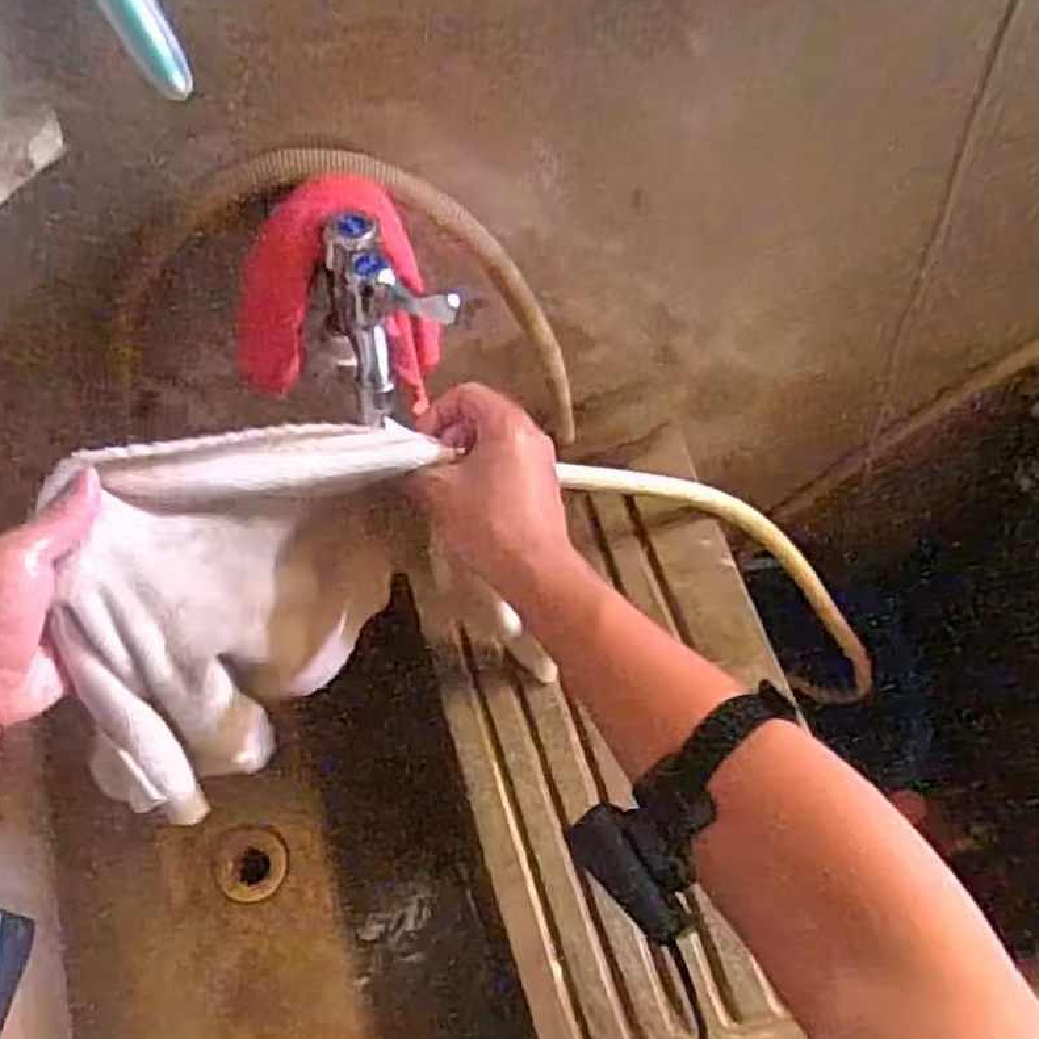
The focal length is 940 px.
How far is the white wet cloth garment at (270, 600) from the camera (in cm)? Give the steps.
Opposite edges: (57, 576), (433, 573)
Physical size: about 22.9 cm
Size in the image = sqrt((433 - 57)^2 + (576 - 573)^2) = 376 px
Depth = focal length * physical size / size in the image = 940 * 22.9 / 376 = 57.2 cm
